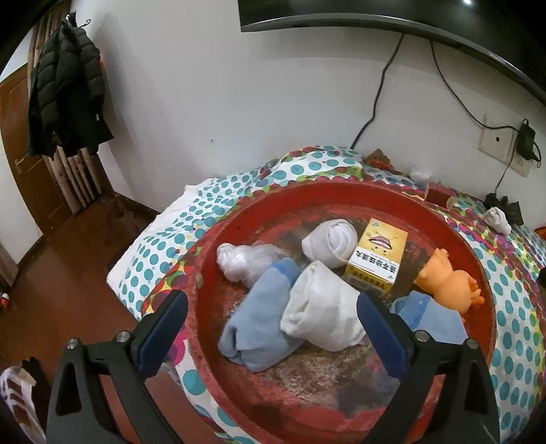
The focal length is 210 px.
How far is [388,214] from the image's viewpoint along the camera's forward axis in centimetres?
28.1

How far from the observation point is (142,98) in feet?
2.15

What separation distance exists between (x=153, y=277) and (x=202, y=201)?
0.31 meters

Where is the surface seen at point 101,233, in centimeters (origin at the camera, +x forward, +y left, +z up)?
(136.1, 145.7, -1.0)

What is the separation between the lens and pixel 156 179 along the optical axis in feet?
3.26

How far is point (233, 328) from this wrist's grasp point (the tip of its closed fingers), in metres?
0.04

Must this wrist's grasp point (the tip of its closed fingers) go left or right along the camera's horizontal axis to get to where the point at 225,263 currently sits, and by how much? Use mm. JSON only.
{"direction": "left", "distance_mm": 44}

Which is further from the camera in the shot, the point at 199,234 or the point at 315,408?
the point at 199,234

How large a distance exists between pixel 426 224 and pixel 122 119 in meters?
1.35

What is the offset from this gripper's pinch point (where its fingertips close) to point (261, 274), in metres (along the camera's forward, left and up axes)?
(0.051, 0.009, -0.002)

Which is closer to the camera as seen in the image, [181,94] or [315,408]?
[315,408]

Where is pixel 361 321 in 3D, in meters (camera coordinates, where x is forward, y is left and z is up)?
(0.098, -0.048, -0.048)

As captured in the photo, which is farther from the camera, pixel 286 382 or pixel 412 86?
pixel 412 86

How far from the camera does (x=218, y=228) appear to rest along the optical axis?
22.6 centimetres

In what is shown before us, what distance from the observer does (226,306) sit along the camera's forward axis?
194mm

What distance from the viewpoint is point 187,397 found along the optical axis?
0.13m

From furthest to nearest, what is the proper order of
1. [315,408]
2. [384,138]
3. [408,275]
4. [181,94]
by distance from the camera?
[181,94] > [384,138] > [408,275] > [315,408]

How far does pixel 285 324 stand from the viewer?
0.456ft

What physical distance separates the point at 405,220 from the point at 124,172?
164.9cm

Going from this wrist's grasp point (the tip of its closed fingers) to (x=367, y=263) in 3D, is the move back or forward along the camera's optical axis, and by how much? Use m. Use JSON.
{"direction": "forward", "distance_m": 0.055}

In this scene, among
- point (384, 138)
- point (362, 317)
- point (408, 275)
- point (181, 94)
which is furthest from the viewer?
point (181, 94)

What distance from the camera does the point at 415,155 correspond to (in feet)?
1.16

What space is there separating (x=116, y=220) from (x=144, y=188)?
0.36 meters

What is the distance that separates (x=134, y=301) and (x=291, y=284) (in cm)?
36.0

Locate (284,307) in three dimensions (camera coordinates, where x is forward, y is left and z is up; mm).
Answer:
(150, -9, -57)

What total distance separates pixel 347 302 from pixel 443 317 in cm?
9.2

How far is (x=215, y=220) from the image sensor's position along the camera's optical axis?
17.36 inches
